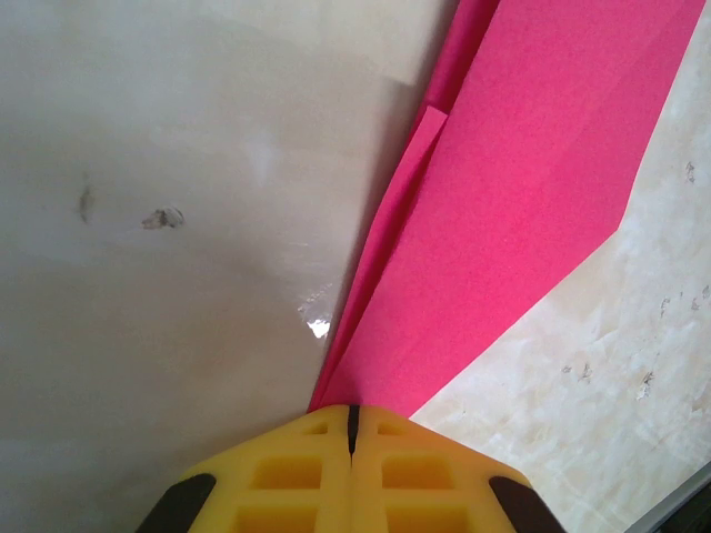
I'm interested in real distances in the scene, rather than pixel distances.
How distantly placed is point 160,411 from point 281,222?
3.7 centimetres

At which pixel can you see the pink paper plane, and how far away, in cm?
(522, 200), 10.5 cm

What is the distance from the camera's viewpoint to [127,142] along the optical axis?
5.7 cm

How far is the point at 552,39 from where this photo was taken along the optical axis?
92 mm

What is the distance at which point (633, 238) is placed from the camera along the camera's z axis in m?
0.147

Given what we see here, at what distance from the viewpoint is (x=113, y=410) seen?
0.066m

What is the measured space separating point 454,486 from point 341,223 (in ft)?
0.152

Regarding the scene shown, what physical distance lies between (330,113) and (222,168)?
0.020m

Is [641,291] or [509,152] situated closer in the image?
[509,152]

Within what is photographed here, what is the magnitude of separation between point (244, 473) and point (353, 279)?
38 millimetres

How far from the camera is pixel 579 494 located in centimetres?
18.9

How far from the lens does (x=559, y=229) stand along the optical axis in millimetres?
119

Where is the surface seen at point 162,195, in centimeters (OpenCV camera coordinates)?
(-2.6, -1.0, 6.1)

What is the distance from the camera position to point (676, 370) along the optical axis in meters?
0.214

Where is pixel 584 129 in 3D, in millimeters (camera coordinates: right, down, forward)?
(60, -36, 110)

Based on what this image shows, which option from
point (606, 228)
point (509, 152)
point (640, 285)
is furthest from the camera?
point (640, 285)

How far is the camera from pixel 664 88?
12.8 cm

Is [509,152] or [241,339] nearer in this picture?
[241,339]
